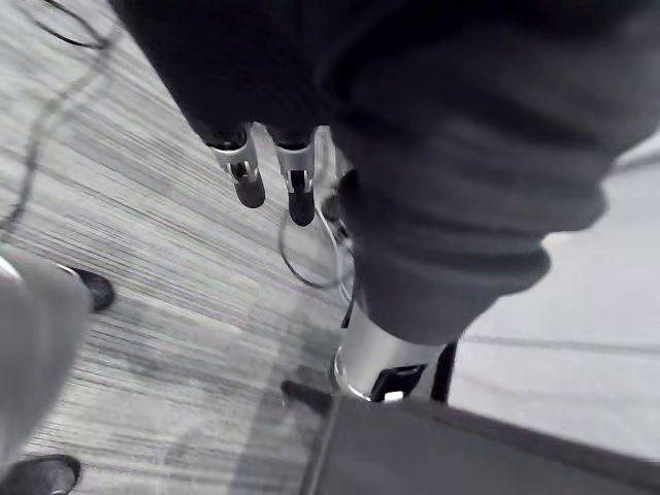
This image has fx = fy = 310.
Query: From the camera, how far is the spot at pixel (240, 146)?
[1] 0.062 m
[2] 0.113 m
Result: 2
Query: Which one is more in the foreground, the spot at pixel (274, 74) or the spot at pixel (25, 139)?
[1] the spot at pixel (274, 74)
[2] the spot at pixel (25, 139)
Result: 1
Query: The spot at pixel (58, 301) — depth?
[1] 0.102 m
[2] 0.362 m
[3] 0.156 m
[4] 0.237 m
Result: 4
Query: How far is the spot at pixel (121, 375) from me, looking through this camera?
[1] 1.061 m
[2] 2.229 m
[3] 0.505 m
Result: 3
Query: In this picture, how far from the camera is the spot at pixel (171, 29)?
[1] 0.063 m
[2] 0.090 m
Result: 1
